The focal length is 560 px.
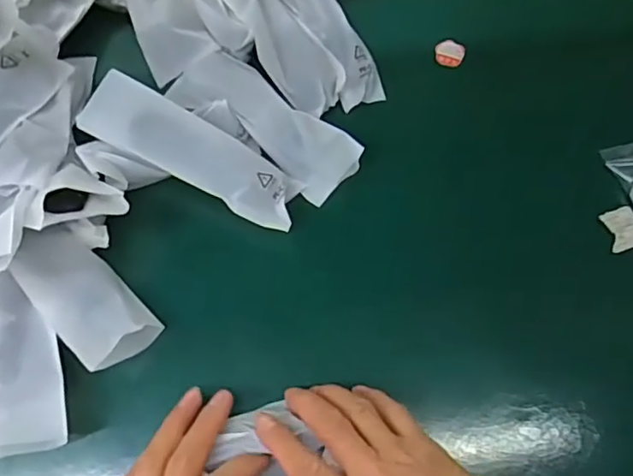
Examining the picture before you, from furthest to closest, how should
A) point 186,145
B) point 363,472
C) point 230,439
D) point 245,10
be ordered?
point 245,10, point 186,145, point 230,439, point 363,472

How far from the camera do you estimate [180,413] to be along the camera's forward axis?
0.341 meters

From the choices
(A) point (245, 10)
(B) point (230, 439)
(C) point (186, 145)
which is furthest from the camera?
(A) point (245, 10)

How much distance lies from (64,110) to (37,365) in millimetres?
174

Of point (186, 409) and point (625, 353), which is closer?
point (186, 409)

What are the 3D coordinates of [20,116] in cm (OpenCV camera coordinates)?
(-20.1, -8.2, 38.0)

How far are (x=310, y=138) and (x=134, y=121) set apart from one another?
0.393 ft

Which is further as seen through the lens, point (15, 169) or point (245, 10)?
point (245, 10)

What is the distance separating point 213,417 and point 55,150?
0.201 meters

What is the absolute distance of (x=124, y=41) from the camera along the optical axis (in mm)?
463

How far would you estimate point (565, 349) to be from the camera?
1.574 feet

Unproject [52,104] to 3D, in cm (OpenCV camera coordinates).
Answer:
(-18.6, -9.4, 39.5)

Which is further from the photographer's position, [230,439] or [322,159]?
[322,159]

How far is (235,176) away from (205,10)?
147mm

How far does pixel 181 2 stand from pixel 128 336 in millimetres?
253

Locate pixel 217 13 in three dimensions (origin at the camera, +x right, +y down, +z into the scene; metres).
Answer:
(-0.077, -0.175, 0.436)

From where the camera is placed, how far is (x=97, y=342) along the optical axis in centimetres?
34.7

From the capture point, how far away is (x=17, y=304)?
1.203 feet

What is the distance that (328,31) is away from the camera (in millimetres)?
434

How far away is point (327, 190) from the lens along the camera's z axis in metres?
0.406

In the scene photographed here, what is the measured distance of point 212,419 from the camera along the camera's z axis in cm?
32.8

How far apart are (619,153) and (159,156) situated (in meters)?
0.338

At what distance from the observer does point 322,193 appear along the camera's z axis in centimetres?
40.7
